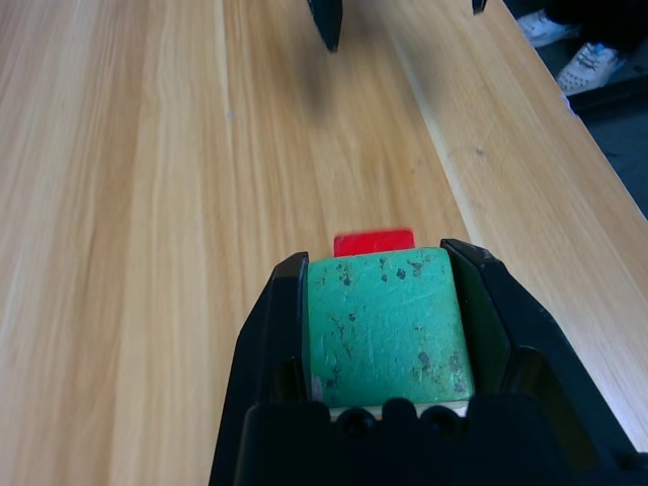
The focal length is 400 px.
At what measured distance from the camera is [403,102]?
28.1 cm

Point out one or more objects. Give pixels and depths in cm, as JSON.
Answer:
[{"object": "green block", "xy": [390, 324], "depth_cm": 10.5}]

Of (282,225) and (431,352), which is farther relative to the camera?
(282,225)

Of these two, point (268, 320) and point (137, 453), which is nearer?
point (268, 320)

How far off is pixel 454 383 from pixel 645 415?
0.142 meters

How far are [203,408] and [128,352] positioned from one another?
0.060m

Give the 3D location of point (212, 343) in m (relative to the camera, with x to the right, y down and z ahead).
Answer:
(-0.065, 0.057, 0.228)

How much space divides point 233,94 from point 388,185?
15.3 centimetres

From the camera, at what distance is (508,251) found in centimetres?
21.9

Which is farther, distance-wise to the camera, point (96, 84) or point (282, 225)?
point (96, 84)

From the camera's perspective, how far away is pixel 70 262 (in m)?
0.271

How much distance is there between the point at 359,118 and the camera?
281mm

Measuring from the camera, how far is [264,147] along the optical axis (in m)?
0.286

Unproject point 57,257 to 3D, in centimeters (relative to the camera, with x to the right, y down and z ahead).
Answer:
(-18.6, 1.0, 27.5)

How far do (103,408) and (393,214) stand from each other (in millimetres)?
201

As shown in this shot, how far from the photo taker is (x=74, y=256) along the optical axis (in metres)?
0.272

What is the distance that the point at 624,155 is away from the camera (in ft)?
3.222

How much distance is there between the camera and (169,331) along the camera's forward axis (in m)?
0.236
